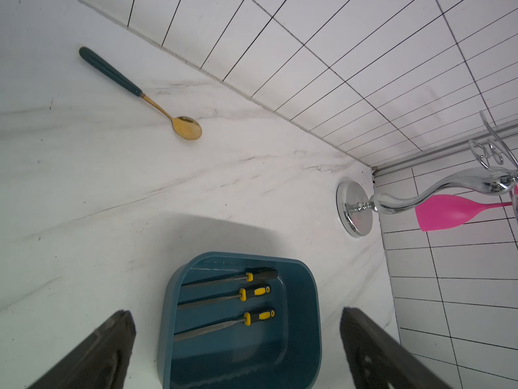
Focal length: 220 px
Prompt: Should you shift left or right to be lined up with the green handle near (94, 59)? Tell me briefly.
Response: From what I can see, left.

Prompt: Should you shift left or right to be lined up with the spoon near (185, 127)? Tell me briefly.
Response: From what I can see, left.

Prompt: What is the remaining forward travel for the fingers to reach the spoon near (185, 127)? Tell me briefly.
Response: 0.303 m ahead.

